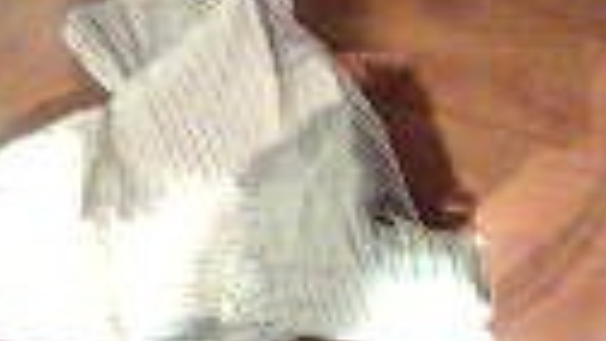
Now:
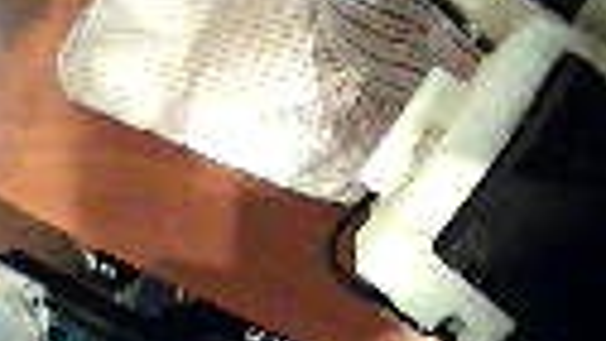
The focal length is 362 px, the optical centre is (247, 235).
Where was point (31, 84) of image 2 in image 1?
hidden
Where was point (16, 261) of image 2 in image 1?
out of view
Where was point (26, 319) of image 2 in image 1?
out of view
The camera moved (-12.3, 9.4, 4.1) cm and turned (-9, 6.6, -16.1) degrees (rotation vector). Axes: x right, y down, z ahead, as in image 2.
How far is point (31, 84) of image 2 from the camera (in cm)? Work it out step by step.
Same point in image 1: hidden, so can't triangulate
Estimated depth ≈ 30.1 cm
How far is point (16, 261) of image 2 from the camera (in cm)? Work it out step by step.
Same point in image 1: out of view, so can't triangulate
Estimated depth ≈ 47.1 cm
